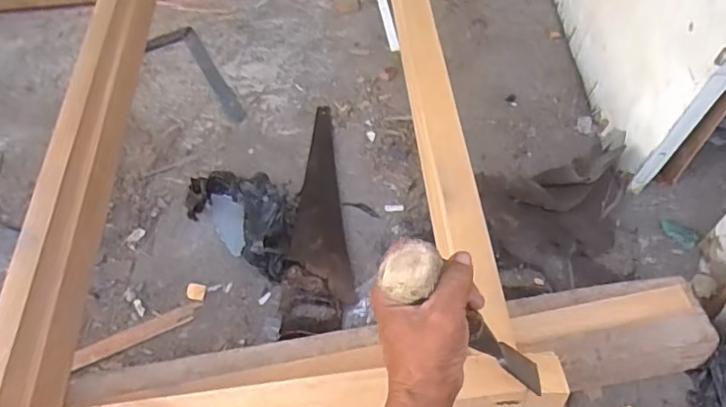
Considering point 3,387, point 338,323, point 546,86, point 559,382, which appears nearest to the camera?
point 559,382

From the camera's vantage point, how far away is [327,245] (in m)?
0.916

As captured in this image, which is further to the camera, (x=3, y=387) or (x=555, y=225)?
(x=555, y=225)

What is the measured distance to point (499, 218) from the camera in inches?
35.26

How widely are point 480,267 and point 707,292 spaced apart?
1.278 feet

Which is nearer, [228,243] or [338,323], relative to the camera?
[338,323]

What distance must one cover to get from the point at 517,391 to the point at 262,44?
2.970 ft

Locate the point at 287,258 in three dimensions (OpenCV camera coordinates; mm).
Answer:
(-111, 84, 880)

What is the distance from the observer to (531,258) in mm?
835

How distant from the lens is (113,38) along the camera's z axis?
1.013m

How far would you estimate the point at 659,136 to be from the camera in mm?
815

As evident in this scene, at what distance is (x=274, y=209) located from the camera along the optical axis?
893mm

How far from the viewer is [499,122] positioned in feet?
3.401

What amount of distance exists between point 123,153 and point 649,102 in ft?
2.922

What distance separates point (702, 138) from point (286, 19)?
0.842 metres

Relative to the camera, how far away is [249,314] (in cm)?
86.2

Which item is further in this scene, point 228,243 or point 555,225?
point 228,243

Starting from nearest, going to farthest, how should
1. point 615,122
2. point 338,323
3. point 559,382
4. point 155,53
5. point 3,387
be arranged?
point 559,382 < point 3,387 < point 338,323 < point 615,122 < point 155,53

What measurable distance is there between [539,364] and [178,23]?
1052 millimetres

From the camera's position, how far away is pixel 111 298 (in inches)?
35.65

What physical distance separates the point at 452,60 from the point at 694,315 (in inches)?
26.97

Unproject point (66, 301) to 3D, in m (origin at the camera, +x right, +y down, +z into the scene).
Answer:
(-0.360, 0.123, 0.745)

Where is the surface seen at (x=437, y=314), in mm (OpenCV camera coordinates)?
(53, 78, 394)
